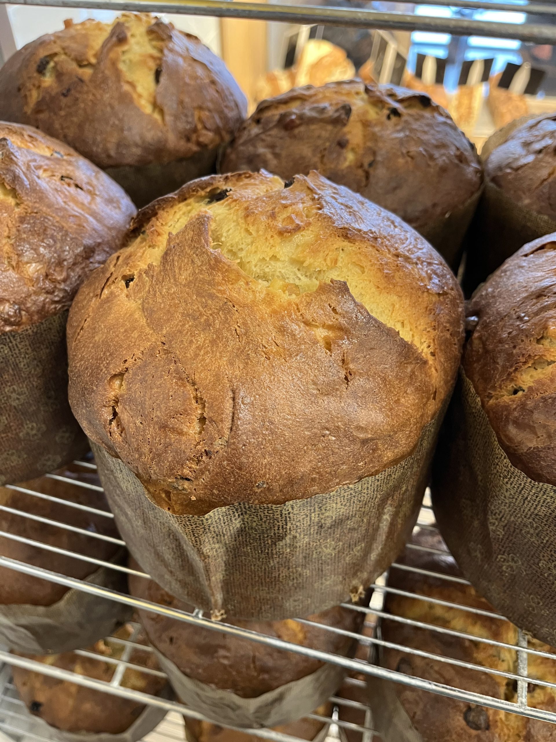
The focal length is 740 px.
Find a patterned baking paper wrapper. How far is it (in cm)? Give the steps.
Pixel: (273, 541)
Opposite edges: (131, 553), (410, 529)
Apparent span = sqrt((410 - 131)**2 + (553 - 529)**2) = 280 px
Real span ~ 13.1 cm
Distance = focal length * real span / apparent span = 740 * 13.1 / 280 = 34.6 cm
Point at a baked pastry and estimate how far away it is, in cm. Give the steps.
Pixel: (264, 388)
Opposite edges: (245, 618), (279, 180)
Apparent span = sqrt((279 - 245)**2 + (618 - 180)**2) = 439 px
Real span ~ 19.2 cm
Distance = focal length * real span / apparent span = 740 * 19.2 / 439 = 32.4 cm
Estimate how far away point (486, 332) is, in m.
0.339
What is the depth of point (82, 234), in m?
0.373
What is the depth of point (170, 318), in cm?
32.0
